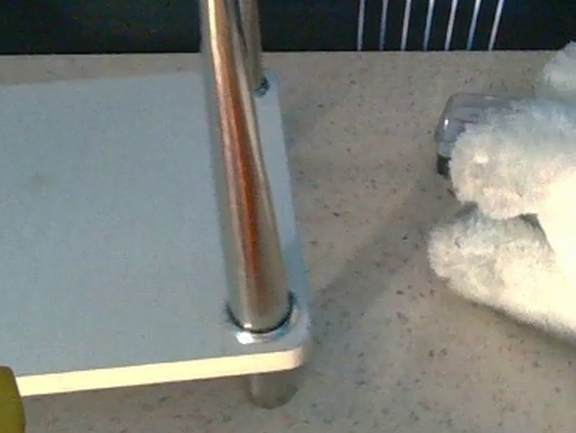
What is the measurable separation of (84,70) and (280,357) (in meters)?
0.34

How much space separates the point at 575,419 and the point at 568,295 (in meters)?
0.06

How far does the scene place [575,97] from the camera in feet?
0.88

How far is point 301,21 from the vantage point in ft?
1.59

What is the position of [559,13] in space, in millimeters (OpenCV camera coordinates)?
(219, -164, 476)

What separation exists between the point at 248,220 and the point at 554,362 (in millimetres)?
192

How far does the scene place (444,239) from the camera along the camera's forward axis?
1.025ft

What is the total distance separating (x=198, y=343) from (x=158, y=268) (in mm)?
43

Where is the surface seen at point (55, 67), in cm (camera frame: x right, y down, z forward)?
(-19.0, -12.2, 49.0)

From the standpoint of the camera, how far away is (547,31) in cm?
48.9

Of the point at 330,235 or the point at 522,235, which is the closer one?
the point at 522,235

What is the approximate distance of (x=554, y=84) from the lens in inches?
10.63

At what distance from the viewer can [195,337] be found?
0.820ft

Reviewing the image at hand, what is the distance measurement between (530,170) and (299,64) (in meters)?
0.28

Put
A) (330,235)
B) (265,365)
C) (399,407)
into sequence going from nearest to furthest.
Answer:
1. (265,365)
2. (399,407)
3. (330,235)

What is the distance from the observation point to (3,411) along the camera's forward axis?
92mm

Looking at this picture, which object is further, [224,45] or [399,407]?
[399,407]

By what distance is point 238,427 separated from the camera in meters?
0.29

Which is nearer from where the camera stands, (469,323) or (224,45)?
(224,45)

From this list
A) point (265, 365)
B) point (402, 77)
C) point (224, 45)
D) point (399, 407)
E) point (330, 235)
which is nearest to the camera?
point (224, 45)

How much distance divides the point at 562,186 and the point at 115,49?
15.10 inches

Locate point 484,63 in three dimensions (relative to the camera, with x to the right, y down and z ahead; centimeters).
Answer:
(16.1, -12.5, 48.8)

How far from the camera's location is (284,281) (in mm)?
240
